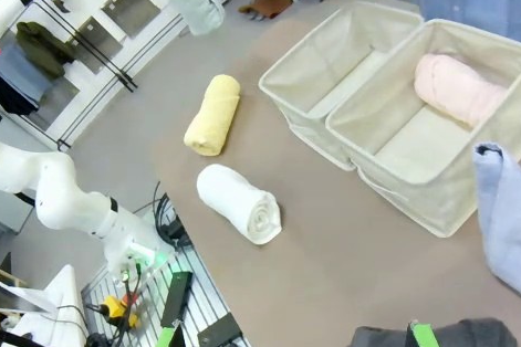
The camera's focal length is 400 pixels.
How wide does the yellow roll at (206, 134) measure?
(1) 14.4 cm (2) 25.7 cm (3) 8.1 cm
3

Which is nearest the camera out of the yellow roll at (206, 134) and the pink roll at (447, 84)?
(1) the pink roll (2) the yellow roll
1

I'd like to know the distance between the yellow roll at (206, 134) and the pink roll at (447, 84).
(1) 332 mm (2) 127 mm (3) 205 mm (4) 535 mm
4

